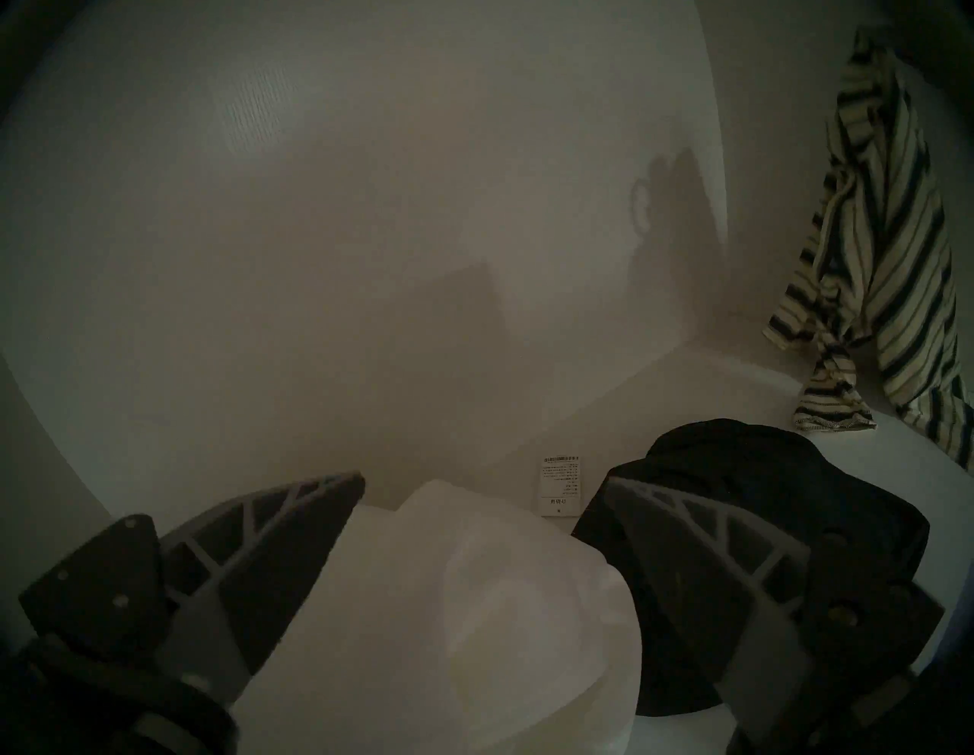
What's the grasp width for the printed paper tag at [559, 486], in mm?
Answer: 52 mm
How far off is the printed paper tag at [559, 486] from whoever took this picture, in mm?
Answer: 456 mm
